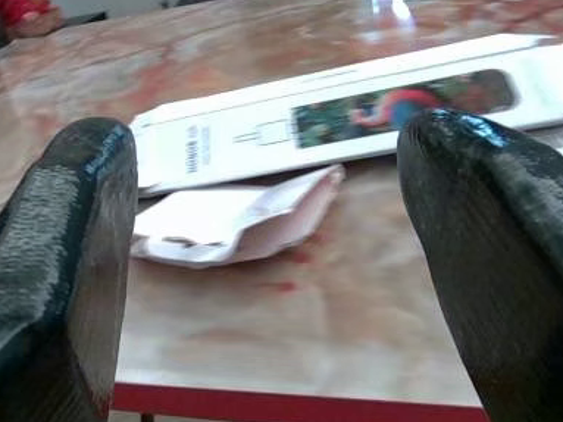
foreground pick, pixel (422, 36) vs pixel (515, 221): pixel (515, 221)
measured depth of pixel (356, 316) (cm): 25.3
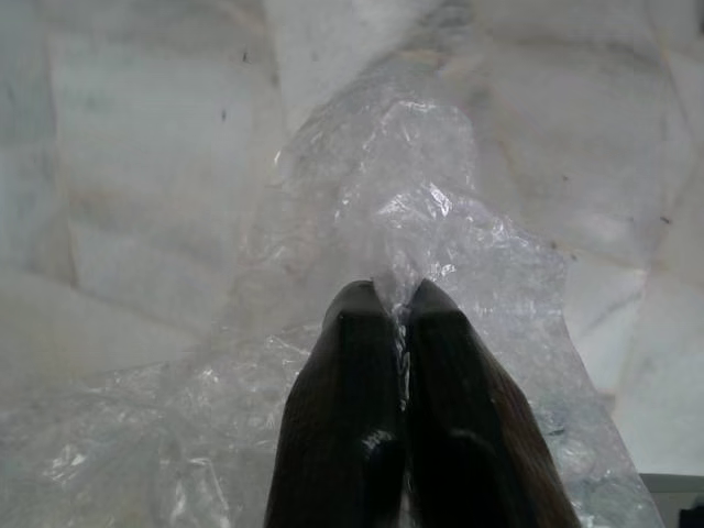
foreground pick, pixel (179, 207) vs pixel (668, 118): pixel (179, 207)
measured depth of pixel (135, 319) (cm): 64.5
